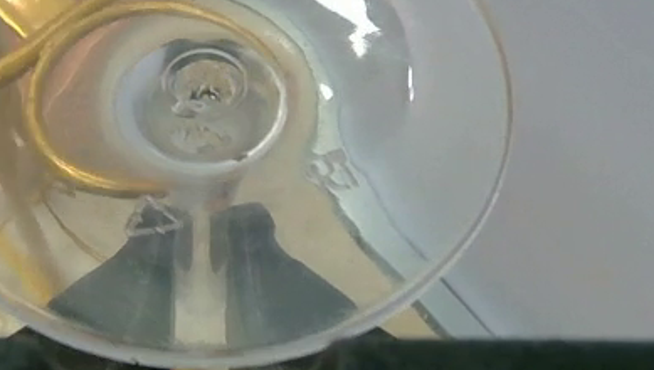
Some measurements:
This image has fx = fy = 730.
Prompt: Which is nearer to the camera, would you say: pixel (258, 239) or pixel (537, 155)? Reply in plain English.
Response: Going with pixel (258, 239).

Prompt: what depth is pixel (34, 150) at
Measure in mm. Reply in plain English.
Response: Roughly 98 millimetres.

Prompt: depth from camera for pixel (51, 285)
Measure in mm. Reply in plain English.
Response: I'd say 87 millimetres.

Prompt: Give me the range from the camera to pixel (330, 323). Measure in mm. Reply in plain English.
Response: Approximately 87 millimetres.

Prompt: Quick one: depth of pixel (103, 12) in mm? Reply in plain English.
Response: 110 millimetres from the camera.

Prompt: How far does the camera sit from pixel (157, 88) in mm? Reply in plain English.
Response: Looks like 110 millimetres.

